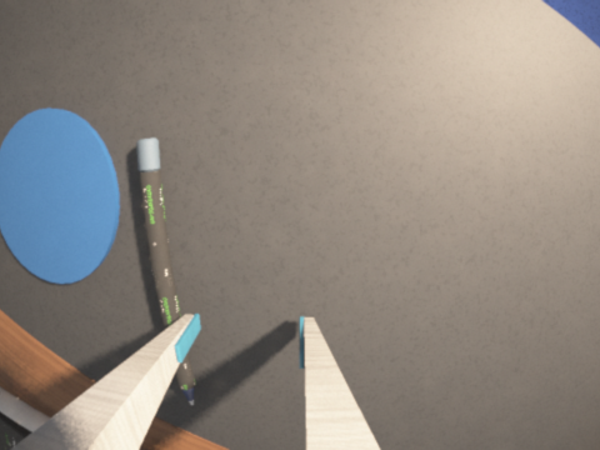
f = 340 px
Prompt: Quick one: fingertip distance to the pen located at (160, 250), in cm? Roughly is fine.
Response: roughly 5 cm

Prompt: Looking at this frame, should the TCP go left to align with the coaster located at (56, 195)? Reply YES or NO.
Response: YES

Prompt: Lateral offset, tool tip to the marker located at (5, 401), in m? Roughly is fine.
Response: left 0.20 m

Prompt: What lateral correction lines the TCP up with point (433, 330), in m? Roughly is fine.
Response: right 0.09 m

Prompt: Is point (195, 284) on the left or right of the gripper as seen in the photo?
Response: left

